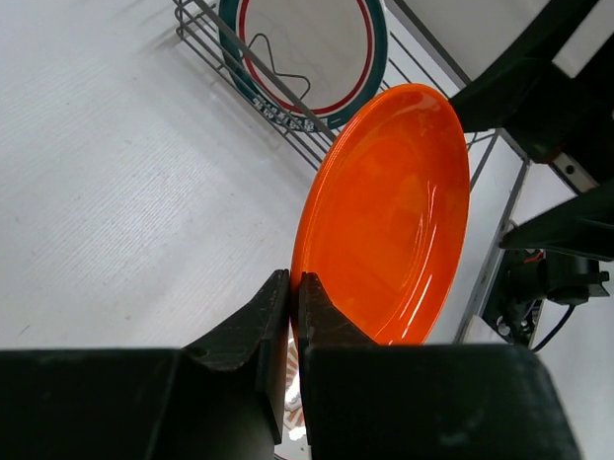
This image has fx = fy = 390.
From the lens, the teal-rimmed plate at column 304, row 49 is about 42.8 cm away.
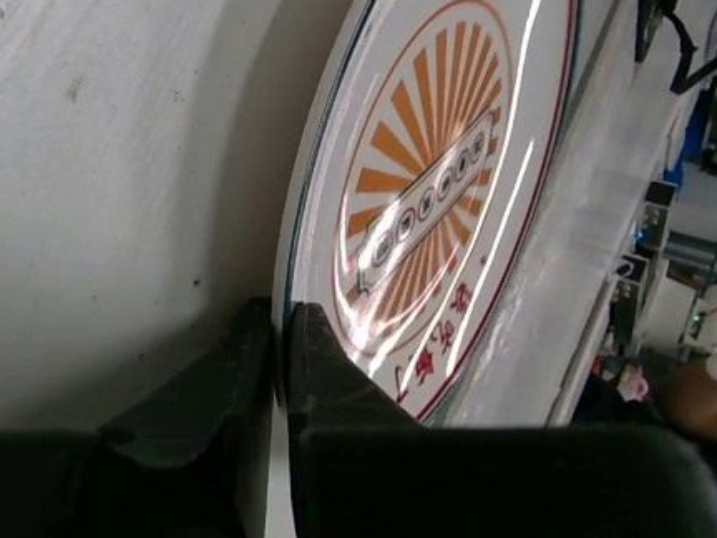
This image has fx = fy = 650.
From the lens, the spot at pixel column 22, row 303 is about 9.0 cm away.
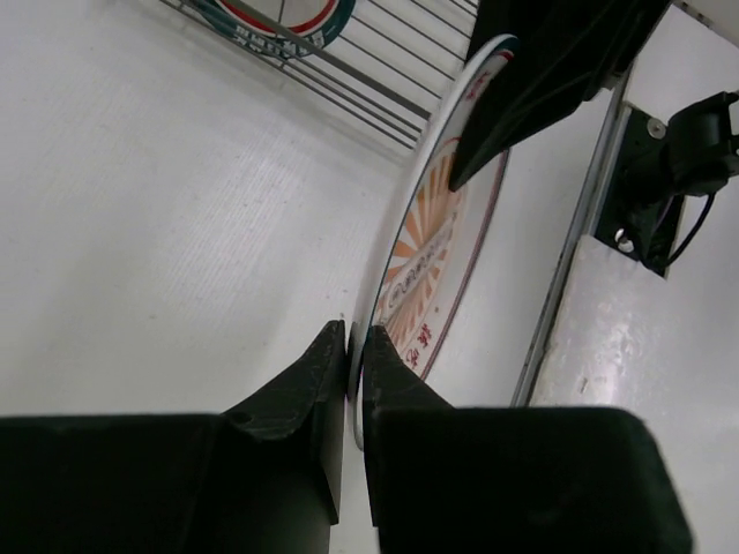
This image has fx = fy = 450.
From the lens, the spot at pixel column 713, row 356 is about 56.7 cm away.
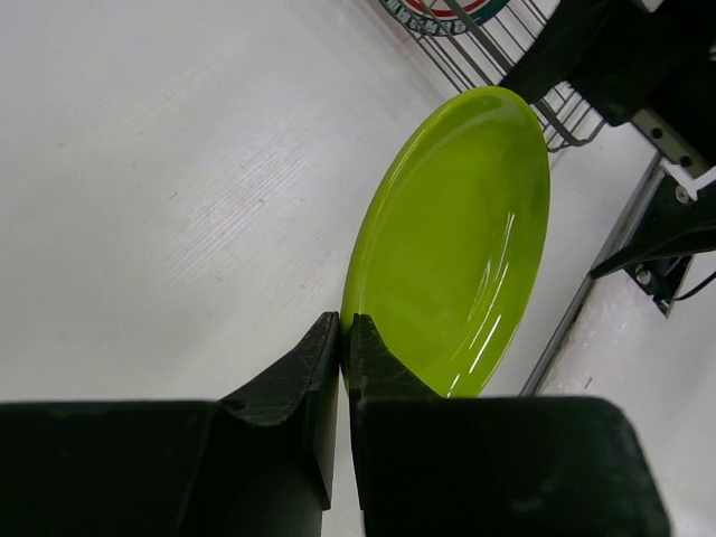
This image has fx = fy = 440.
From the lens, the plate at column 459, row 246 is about 19.9 cm away.
